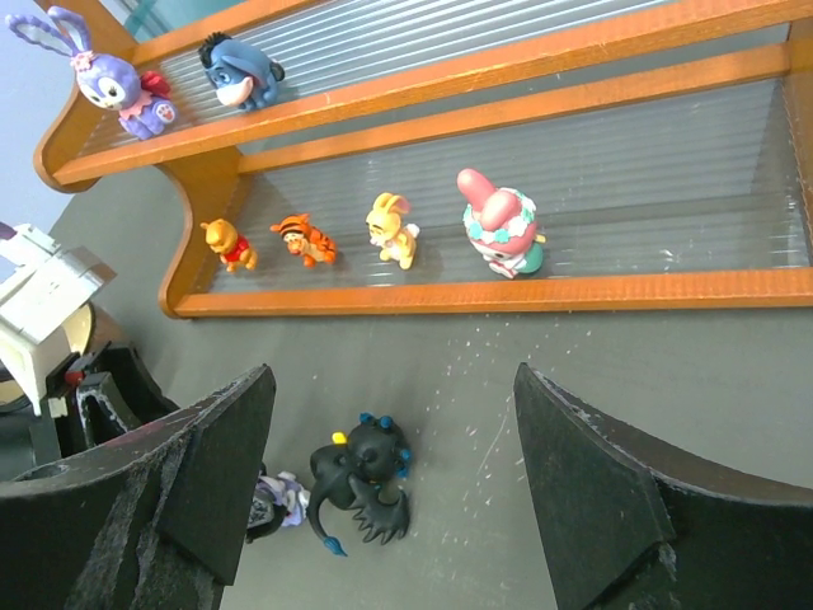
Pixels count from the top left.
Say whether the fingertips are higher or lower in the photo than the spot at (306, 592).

higher

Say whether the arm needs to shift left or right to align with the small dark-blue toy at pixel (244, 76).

left

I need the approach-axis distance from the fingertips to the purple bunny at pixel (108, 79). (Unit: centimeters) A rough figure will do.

22 centimeters

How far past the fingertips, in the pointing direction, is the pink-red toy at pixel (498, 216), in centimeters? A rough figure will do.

14 centimeters

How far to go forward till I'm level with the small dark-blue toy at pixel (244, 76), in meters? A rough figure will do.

0.19 meters

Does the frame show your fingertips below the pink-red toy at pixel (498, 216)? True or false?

true

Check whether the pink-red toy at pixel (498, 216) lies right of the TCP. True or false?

true

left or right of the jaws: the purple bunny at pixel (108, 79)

left

